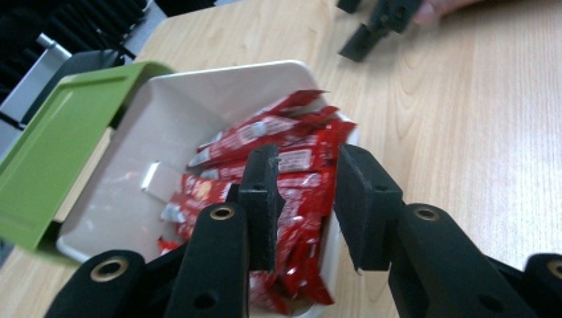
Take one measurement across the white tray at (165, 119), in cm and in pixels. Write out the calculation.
Real size ≈ 15.3 cm
Edge pixels: (69, 256), (250, 65)
Apparent size = √((250 − 69)² + (256 − 65)²) = 263 px
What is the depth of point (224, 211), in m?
0.076
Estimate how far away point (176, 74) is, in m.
0.203
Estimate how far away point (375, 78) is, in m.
0.279
